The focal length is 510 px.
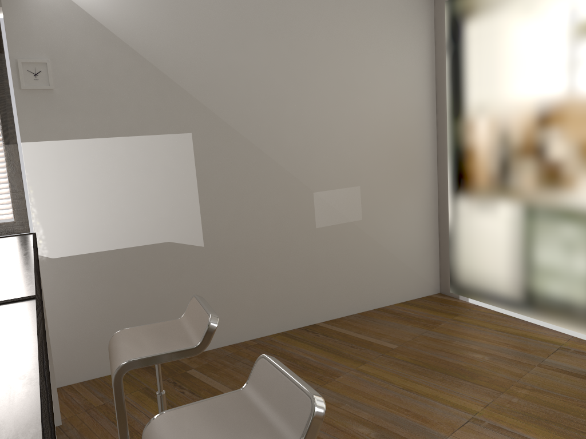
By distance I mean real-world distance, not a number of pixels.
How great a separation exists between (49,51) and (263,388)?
8.79 feet

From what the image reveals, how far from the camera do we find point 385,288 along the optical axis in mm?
4630

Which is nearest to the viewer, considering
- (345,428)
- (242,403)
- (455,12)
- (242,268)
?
(242,403)

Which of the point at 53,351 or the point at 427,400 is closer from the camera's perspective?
the point at 427,400

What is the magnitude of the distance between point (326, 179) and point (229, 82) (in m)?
1.12

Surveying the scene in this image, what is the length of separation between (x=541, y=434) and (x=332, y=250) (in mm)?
2149

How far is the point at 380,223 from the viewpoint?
452 centimetres

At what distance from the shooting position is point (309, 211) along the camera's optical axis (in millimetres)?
4181

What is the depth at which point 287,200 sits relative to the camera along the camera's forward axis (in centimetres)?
407

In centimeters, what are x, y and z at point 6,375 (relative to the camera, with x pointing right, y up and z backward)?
(-55, -30, -97)

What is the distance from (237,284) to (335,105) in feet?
5.46

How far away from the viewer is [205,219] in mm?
3776

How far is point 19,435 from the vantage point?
0.75 m

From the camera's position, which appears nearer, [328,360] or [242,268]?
[328,360]

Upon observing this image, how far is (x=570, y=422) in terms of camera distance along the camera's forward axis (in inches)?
104

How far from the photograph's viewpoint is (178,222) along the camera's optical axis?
369 cm

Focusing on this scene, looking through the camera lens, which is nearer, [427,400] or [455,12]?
[427,400]

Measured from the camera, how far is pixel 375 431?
106 inches

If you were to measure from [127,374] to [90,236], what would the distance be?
101 centimetres

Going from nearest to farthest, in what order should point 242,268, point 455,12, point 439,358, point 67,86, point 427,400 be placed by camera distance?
point 427,400 → point 67,86 → point 439,358 → point 242,268 → point 455,12

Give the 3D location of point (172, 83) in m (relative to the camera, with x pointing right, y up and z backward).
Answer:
(-0.85, 0.96, -3.56)

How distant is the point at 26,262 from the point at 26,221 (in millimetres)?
1653

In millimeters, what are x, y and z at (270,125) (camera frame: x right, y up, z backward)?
(-171, 731, -3941)
